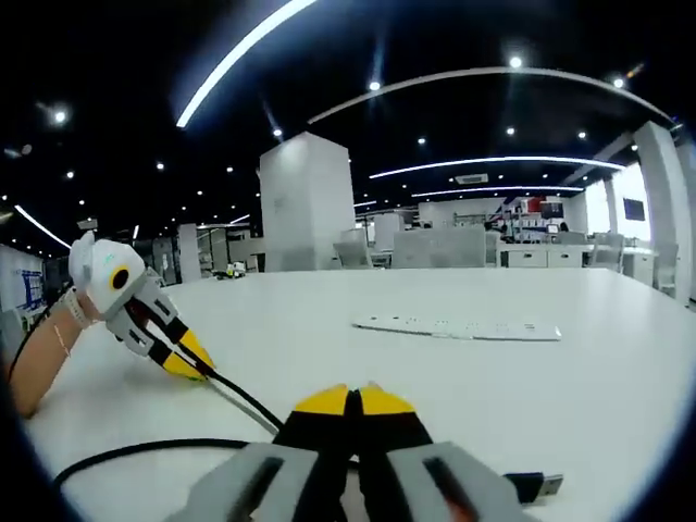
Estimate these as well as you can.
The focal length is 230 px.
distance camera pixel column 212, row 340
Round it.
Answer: 12 in
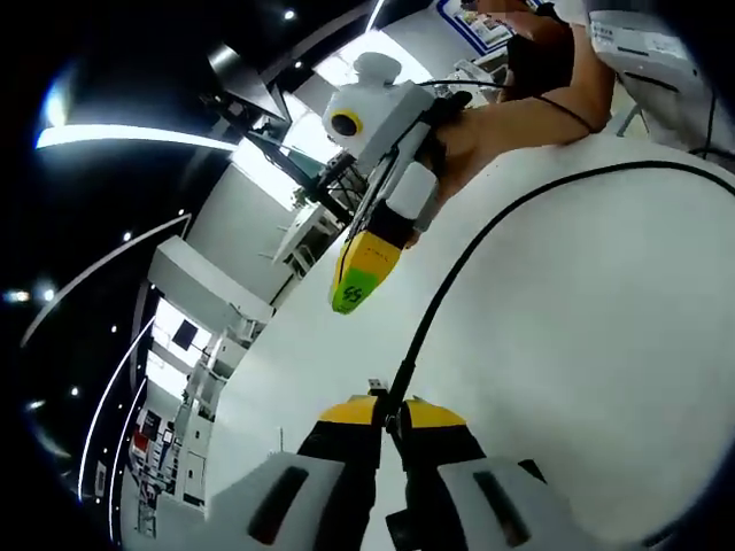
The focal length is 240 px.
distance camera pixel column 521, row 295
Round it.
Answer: 6 in
